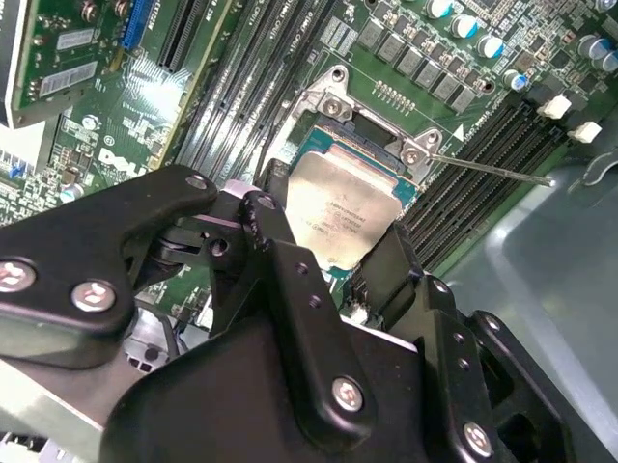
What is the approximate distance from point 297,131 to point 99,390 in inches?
6.08

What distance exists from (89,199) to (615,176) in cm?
20.5

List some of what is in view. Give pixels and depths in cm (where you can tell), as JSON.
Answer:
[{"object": "cpu", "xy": [340, 215], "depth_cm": 14.0}, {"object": "open socket", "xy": [372, 145]}]

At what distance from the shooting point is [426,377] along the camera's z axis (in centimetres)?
8.3

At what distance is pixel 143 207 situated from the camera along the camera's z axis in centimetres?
8.5

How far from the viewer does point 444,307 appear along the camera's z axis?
109 mm

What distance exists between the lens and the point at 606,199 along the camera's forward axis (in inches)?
6.62

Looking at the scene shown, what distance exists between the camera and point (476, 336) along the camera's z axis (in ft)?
0.356

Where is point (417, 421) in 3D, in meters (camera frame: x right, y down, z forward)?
(0.021, 0.037, 0.073)

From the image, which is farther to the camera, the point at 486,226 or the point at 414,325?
the point at 486,226

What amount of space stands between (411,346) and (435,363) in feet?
0.033

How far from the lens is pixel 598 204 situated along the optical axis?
0.171 metres

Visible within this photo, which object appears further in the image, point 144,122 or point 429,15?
point 144,122

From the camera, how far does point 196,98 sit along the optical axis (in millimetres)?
167

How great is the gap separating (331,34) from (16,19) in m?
0.114

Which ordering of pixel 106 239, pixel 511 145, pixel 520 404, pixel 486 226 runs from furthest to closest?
pixel 486 226 > pixel 511 145 > pixel 520 404 > pixel 106 239

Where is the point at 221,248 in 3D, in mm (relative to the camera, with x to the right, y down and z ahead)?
(-24, 5, 107)

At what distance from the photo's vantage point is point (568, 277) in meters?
0.167
